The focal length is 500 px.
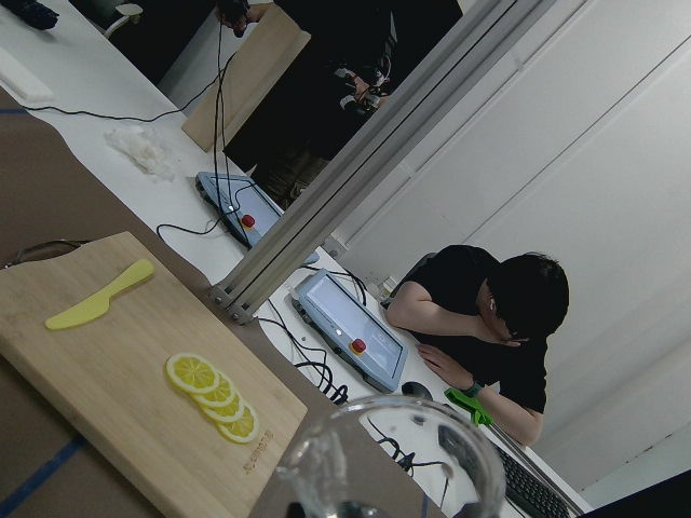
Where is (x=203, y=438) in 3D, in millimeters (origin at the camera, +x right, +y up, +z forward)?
(-142, -180, 494)

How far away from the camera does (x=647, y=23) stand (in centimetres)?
212.5

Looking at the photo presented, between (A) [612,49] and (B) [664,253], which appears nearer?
(A) [612,49]

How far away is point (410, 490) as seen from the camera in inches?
27.70

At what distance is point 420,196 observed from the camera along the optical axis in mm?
2524

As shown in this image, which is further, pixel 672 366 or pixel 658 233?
pixel 658 233

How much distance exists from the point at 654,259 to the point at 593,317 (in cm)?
39.8

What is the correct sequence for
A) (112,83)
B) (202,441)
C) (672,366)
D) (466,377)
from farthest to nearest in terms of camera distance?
(672,366) → (466,377) → (112,83) → (202,441)

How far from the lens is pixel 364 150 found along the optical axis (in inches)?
23.33

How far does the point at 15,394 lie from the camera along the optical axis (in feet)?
1.357

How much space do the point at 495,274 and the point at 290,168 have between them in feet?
2.534

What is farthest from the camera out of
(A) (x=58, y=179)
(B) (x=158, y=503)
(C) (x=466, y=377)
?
(C) (x=466, y=377)

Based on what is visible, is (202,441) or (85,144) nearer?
(202,441)

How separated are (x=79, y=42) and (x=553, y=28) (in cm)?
191.0

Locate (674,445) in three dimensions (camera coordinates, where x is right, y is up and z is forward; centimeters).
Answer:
(125.5, -72.1, 190.4)

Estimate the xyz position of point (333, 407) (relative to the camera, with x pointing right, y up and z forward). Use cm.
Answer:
(-2.0, -21.4, 71.2)

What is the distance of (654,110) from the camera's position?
2.215 m

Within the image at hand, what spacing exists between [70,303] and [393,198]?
214.1 cm

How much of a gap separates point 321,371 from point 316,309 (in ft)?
0.494

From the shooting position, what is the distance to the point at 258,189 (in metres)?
1.281

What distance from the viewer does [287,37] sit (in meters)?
1.186

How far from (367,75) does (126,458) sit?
1054 mm

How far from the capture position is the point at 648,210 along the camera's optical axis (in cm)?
233.8
